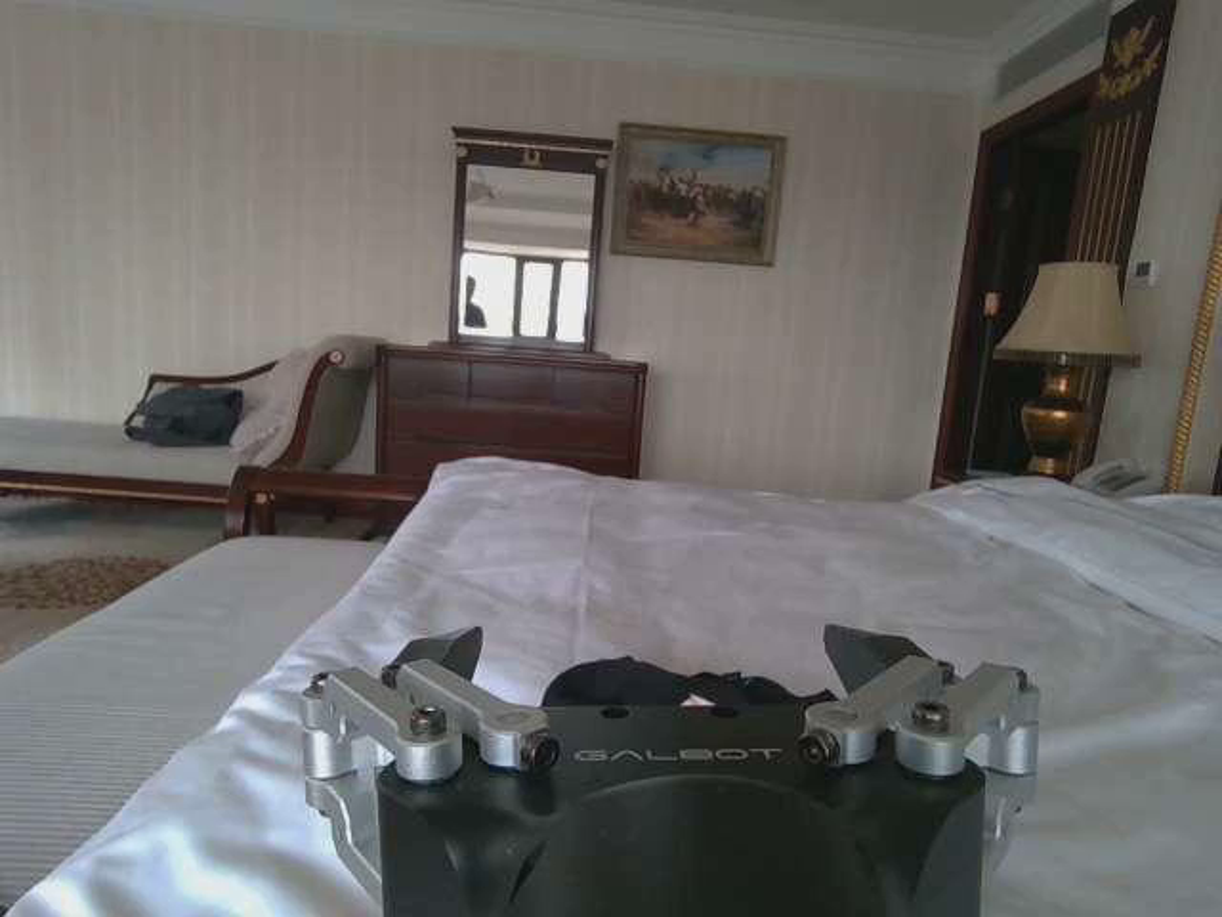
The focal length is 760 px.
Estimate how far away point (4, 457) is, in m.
2.958
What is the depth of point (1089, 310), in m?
2.386
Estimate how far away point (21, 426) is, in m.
3.309
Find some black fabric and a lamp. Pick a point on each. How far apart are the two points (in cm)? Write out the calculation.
Black fabric: pixel (188, 415), depth ≈ 315.1 cm
Lamp: pixel (1072, 329), depth ≈ 239.3 cm
Offset in the image plane ≈ 326.9 cm
Depth offset = 315.1 − 239.3 = 75.8 cm
Straight-line distance = √(offset in the image plane² + depth offset²) = √(326.9² + 75.8²) = 335.6 cm
